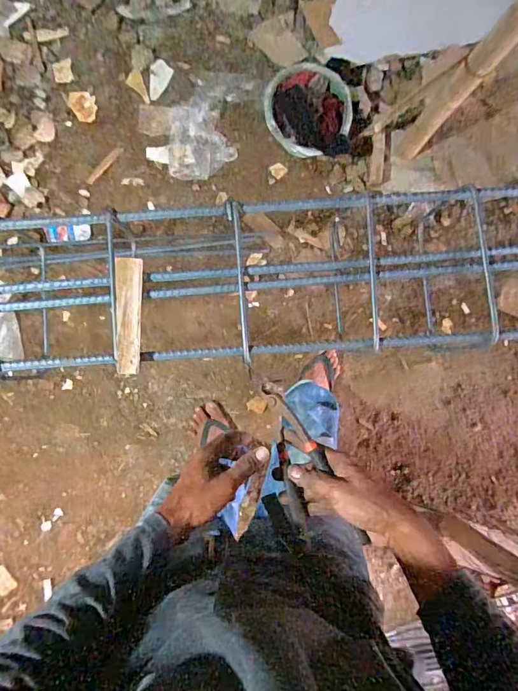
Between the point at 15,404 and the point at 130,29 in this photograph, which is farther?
the point at 130,29

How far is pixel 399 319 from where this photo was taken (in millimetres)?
1351

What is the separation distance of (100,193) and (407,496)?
1.302 m

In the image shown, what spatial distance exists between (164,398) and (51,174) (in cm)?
77.6

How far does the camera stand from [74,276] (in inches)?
51.61

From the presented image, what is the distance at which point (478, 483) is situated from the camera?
128.9cm

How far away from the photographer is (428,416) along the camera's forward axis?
129.8cm

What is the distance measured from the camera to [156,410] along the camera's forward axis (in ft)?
4.147

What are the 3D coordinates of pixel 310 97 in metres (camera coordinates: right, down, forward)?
(0.148, -0.709, 1.233)

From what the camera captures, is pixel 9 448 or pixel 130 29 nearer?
pixel 9 448

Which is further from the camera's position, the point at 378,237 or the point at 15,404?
the point at 378,237

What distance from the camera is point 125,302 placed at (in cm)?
53.5

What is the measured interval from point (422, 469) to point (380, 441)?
0.150 meters

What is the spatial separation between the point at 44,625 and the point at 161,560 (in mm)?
112

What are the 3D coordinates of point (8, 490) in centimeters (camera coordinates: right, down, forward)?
(-72.6, 42.2, 125.4)

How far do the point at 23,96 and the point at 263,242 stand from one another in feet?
2.866

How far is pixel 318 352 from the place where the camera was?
1.278m

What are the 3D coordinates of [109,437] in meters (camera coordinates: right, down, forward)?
(-0.437, 0.270, 1.268)

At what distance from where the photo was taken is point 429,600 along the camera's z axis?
0.425 metres

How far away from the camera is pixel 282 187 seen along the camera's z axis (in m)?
1.362

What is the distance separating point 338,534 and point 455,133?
4.239 ft
